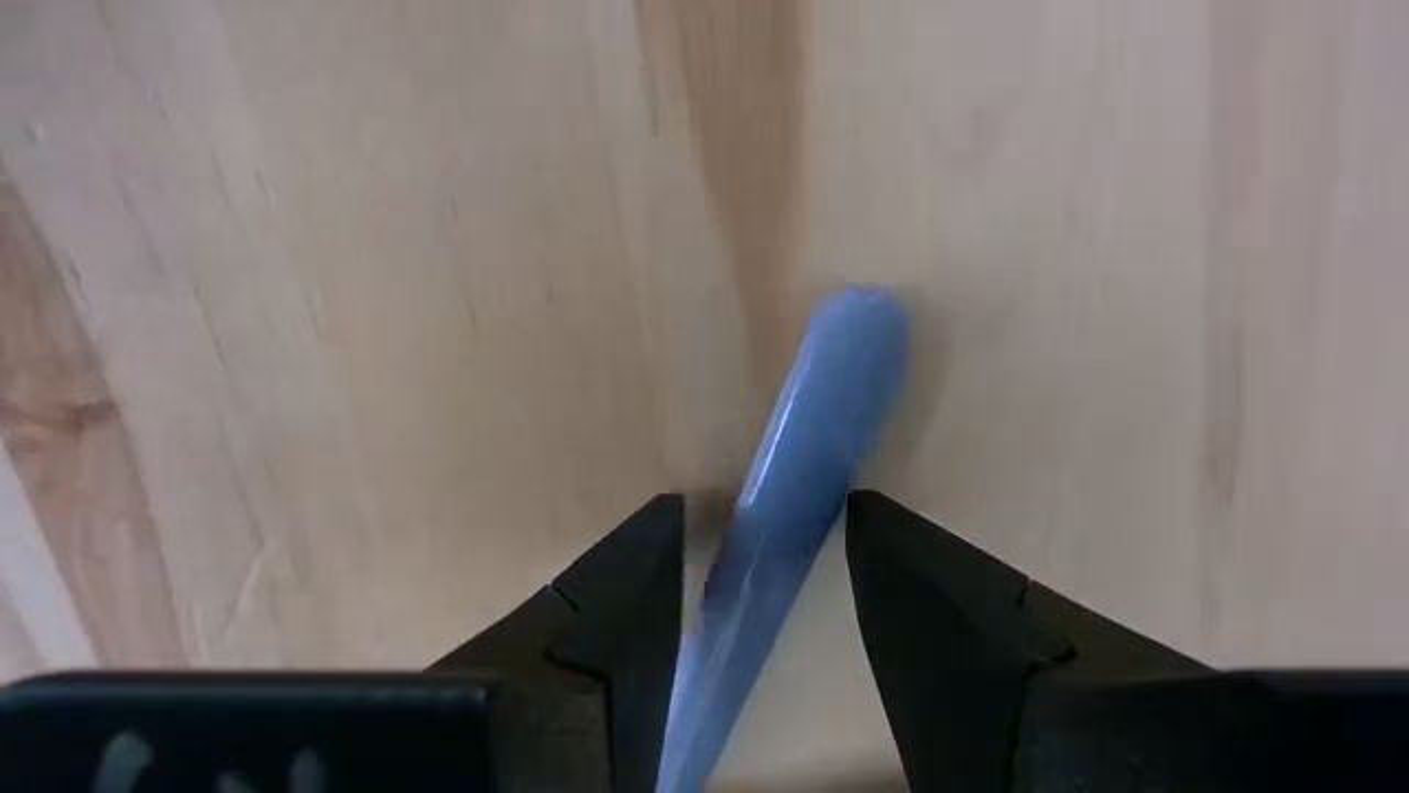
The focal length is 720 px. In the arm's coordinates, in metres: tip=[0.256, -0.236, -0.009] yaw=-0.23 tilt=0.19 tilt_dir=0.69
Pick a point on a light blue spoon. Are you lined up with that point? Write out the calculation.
Light blue spoon: at (798, 452)
Spot straight below the gripper: (774, 526)
Offset right in the picture ≈ 0.004 m
Offset up in the picture ≈ 0.011 m
Picture right, in the arm's axes = (cos(yaw), sin(yaw)) = (cos(-0.23), sin(-0.23)) = (0.974, -0.228)
Picture up, in the arm's axes = (-sin(yaw), cos(yaw)) = (0.228, 0.974)
Move = offset right × picture right + offset up × picture up = 0.004 × (0.974, -0.228) + 0.011 × (0.228, 0.974) = (0.006, 0.010) m
New position = tip + move = (0.256, -0.236) + (0.006, 0.010) = (0.262, -0.226) m
Distance to move = √(0.006² + 0.010²) = 0.012 m
Lined up (within 0.02 m)? 0.012 < 0.02, so yes
